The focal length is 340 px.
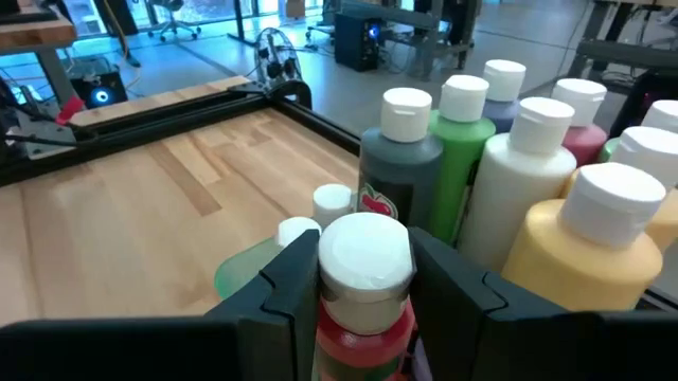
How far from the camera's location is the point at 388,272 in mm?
83

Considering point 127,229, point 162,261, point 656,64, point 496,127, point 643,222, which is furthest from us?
point 656,64

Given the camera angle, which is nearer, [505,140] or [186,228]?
[505,140]

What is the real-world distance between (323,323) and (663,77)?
2670 mm

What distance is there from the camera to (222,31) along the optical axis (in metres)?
4.411

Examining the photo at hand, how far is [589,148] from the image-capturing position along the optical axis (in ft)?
0.678

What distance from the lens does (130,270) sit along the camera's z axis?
297mm

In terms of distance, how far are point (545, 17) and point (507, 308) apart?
6257 millimetres

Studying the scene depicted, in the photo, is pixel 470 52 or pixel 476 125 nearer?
pixel 476 125

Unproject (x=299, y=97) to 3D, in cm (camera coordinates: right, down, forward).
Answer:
(-6.5, -15.2, 58.7)

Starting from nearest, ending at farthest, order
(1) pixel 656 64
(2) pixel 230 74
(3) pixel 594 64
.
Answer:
(1) pixel 656 64 → (3) pixel 594 64 → (2) pixel 230 74

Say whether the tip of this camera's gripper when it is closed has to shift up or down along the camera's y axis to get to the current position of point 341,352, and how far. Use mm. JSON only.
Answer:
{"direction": "down", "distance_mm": 29}

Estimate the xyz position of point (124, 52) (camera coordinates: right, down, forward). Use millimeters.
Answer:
(-2097, -1324, 3351)

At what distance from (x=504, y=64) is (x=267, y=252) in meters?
0.211

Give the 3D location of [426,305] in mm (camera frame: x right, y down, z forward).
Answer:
(23, 30, 87)

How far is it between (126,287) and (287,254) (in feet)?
0.869

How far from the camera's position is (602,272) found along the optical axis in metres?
0.126

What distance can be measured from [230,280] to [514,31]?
5219mm

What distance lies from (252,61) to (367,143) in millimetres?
3552

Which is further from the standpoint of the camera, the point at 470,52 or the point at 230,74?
the point at 470,52

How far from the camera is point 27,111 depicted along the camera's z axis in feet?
1.321

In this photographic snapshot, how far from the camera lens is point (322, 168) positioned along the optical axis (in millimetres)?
431

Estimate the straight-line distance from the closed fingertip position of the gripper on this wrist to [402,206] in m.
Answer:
0.100

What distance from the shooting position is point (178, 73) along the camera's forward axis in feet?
10.250

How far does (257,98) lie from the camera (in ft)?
1.866

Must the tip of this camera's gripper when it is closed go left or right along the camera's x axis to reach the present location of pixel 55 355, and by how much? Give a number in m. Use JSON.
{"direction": "left", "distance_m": 0.038}

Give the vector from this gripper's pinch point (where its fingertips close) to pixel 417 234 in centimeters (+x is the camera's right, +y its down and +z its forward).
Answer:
(1.3, -0.5, -0.9)
